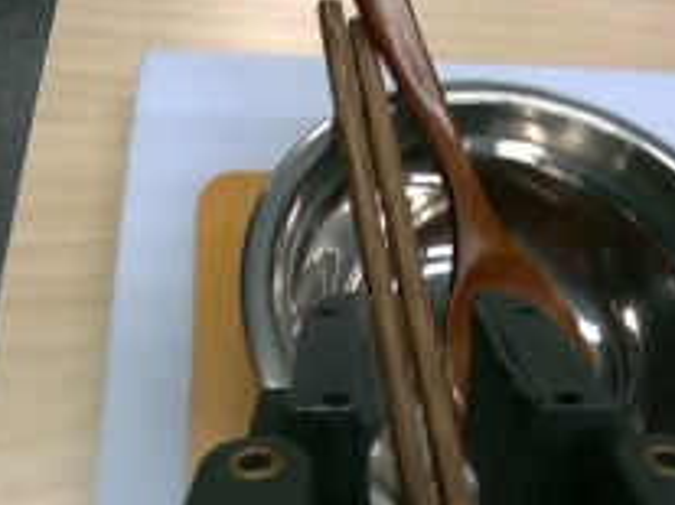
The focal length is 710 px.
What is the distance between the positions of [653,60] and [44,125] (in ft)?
0.882

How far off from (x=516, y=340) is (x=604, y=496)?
0.082 feet

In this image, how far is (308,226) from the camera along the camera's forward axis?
18.1 centimetres

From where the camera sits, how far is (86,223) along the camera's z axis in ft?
0.812

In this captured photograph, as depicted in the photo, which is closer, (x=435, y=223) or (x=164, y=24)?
(x=435, y=223)

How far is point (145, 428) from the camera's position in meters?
0.188

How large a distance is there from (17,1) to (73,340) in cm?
123.5

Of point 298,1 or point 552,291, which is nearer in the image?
point 552,291

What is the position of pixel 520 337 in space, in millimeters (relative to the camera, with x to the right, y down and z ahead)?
(24, 11, 93)

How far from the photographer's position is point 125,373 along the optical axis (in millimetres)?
196

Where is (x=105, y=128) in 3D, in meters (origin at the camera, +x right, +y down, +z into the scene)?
(-0.087, -0.046, 0.273)

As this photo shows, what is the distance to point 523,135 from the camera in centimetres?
20.4

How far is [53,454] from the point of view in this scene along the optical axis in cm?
20.0

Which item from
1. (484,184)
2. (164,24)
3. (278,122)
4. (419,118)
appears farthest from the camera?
(164,24)

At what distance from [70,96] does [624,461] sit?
0.862 feet

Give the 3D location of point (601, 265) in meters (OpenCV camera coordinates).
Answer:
(0.078, 0.004, 0.206)

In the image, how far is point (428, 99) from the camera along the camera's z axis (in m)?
0.186

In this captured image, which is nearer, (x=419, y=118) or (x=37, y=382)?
(x=419, y=118)

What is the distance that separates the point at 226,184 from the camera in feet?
0.761

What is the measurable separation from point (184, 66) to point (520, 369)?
0.214 m

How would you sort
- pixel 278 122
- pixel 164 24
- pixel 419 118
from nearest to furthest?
1. pixel 419 118
2. pixel 278 122
3. pixel 164 24

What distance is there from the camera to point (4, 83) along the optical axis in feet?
3.784
